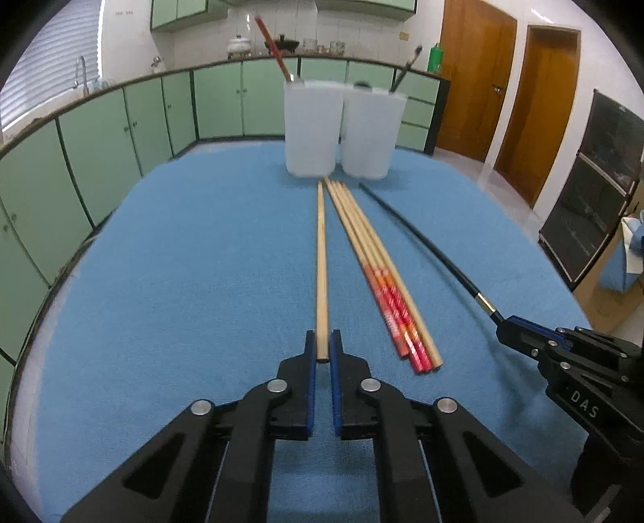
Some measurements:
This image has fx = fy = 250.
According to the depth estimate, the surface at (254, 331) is 15.6 cm from the camera.
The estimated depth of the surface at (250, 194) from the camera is 26.7 cm.
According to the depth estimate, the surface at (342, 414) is 6.6 cm from the camera.
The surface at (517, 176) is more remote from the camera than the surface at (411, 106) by 32.2 cm.
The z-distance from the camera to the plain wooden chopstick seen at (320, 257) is 19.3 cm.
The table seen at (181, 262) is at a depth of 19.0 cm.
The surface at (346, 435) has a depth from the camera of 6.3 cm.
